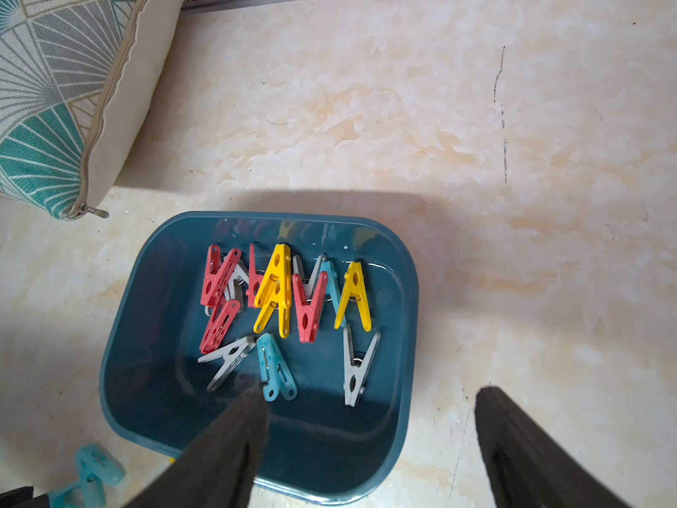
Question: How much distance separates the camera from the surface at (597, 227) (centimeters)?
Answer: 20.7 centimeters.

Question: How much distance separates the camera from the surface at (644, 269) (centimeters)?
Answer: 18.9 centimeters.

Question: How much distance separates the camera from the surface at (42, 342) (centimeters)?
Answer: 37.6 centimeters.

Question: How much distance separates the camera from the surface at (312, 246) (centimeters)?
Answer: 26.2 centimeters.

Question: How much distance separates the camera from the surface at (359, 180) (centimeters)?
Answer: 29.1 centimeters.

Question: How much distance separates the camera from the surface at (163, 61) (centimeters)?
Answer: 41.0 centimeters.

